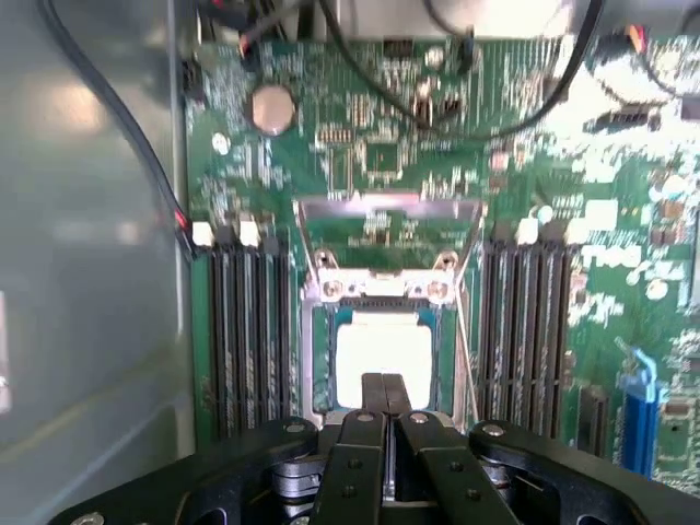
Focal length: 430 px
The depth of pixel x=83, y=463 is 14 centimetres.
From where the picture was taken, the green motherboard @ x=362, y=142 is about 19 centimetres away.
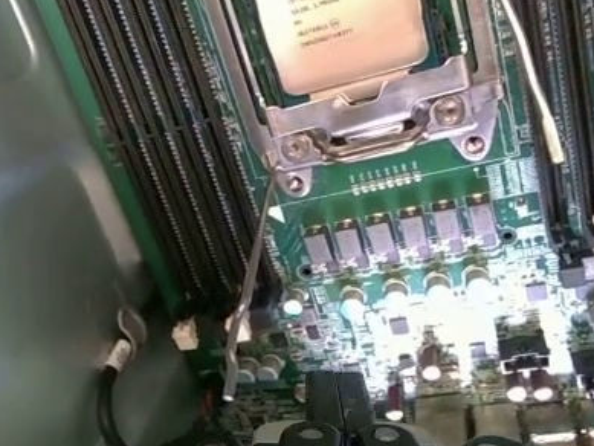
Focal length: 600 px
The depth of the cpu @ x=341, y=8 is 16 centimetres.
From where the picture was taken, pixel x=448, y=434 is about 21 centimetres away.
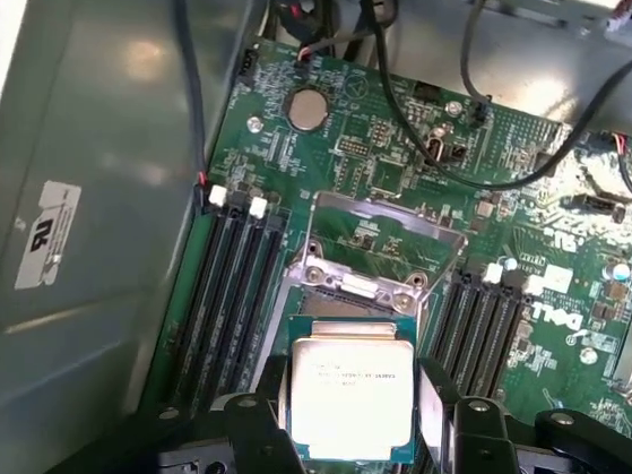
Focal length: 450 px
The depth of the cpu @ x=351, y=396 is 14 centimetres.
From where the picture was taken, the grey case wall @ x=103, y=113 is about 13 centimetres away.
